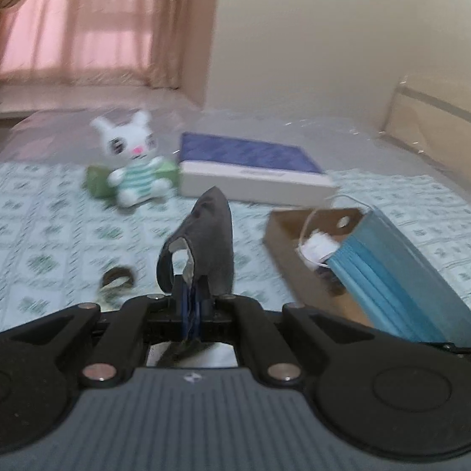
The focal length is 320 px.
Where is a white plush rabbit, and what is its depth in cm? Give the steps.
Pixel: (129, 146)
Edge pixels: (121, 125), (144, 200)
Span in the image = sqrt((144 - 121)**2 + (200 - 125)**2) = 78 px
Physical span ~ 15.3 cm
Distance from the camera = focal length * physical span / span in the image = 320 * 15.3 / 78 = 62.8 cm
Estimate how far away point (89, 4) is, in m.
1.673
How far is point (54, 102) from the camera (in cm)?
141.4
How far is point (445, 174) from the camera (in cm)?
117.4
